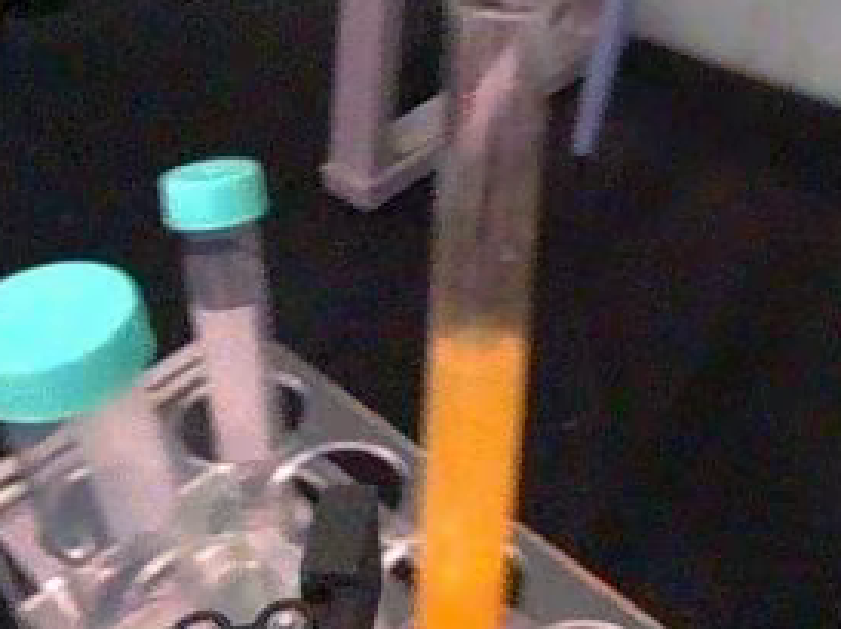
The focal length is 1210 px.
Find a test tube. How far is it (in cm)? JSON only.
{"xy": [495, 32], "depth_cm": 20.1}
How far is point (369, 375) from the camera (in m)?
0.389
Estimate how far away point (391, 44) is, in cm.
44.9
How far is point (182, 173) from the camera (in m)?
0.272
